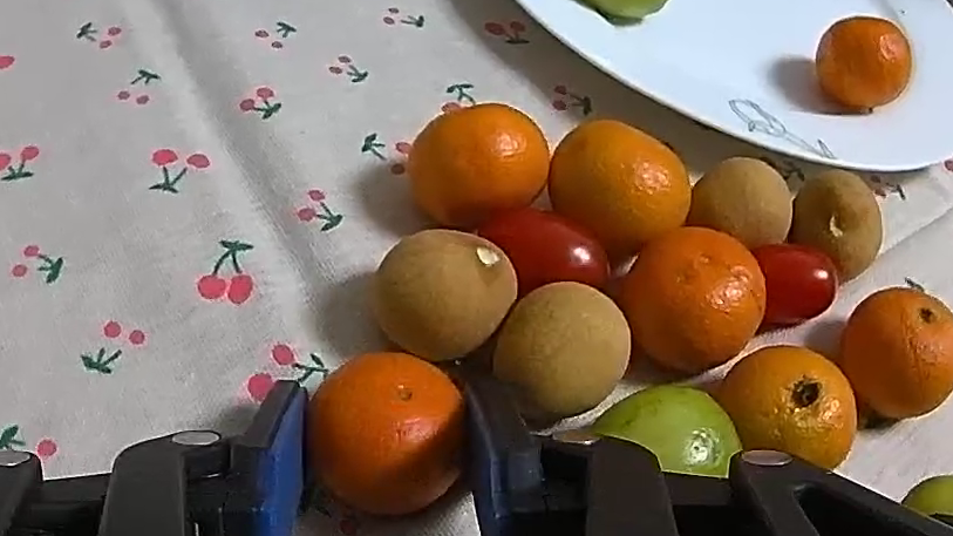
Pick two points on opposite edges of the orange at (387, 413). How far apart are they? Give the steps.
Physical size ≈ 2.9 cm
Opposite edges: (387, 351), (387, 517)
Apparent size = 517 − 351 = 166 px
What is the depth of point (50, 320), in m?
0.18
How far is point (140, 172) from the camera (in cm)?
21.1
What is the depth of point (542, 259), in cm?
18.8
